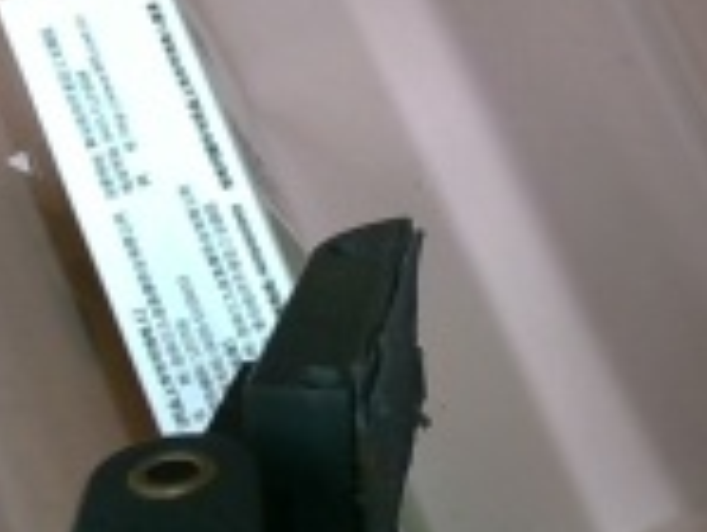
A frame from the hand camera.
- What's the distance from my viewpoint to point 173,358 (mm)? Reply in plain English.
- I'd estimate 172 mm.
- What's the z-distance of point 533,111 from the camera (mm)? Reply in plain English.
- Maybe 267 mm.
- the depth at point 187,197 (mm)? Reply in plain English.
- 176 mm from the camera.
